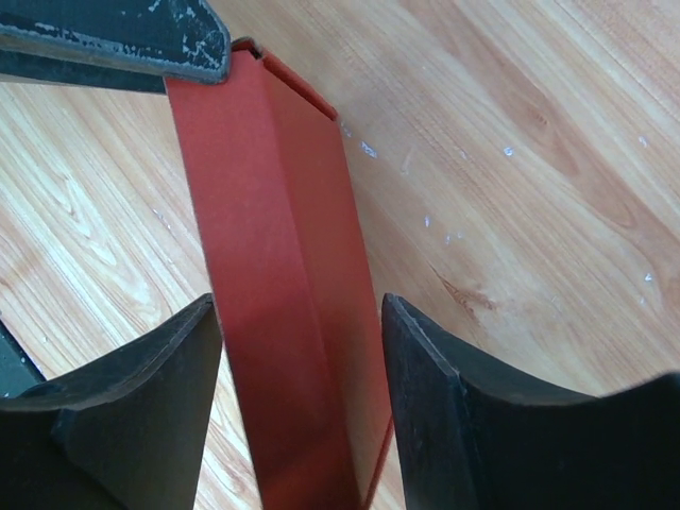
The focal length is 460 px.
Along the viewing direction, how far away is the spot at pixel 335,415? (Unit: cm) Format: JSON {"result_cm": 11.5}
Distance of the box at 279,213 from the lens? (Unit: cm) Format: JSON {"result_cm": 11.0}
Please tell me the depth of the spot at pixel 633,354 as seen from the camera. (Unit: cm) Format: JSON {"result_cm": 18.2}
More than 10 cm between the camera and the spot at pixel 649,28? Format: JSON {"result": true}
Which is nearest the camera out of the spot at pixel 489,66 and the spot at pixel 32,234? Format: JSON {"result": "spot at pixel 489,66"}
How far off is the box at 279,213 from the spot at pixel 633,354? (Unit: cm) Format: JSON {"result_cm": 15.3}
